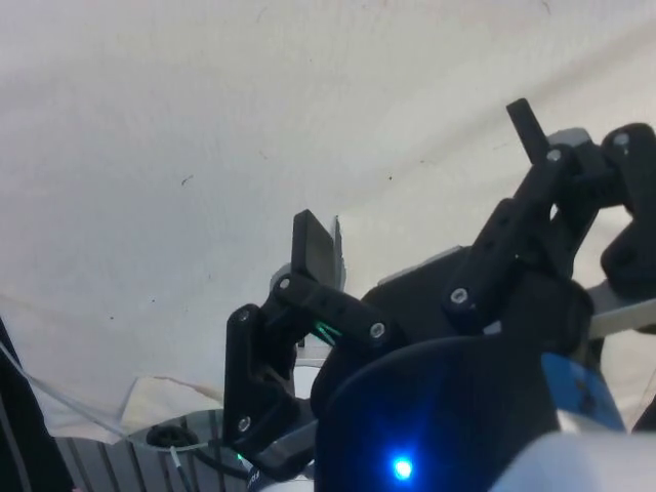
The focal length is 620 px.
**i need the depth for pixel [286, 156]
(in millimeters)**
about 589 mm

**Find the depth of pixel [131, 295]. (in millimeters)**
about 701 mm

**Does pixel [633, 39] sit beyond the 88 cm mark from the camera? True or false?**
false

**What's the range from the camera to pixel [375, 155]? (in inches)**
about 23.2 in

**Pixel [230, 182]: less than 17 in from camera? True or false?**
false

